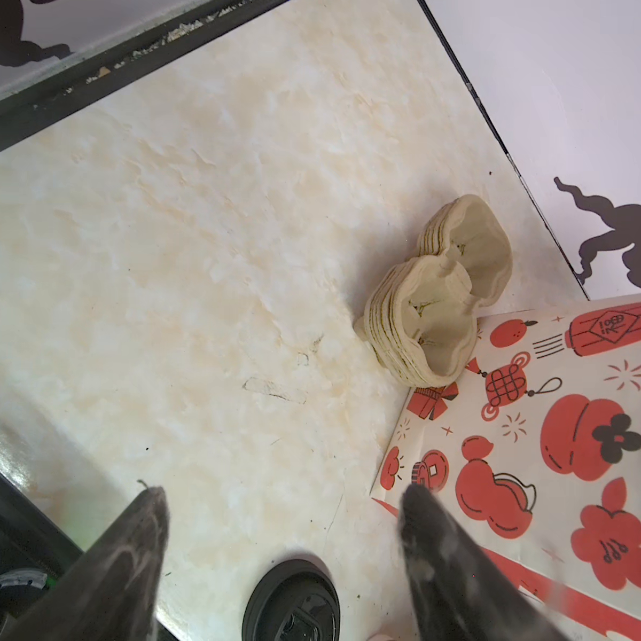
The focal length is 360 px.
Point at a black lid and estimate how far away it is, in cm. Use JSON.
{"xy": [294, 602], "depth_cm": 29.6}
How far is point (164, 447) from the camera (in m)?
0.298
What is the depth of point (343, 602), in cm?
35.0
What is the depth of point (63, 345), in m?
0.276
